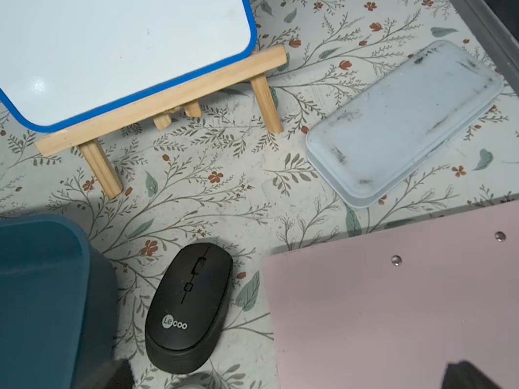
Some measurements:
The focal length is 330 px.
the black mouse width across:
60 millimetres
the black mouse camera distance:
260 millimetres
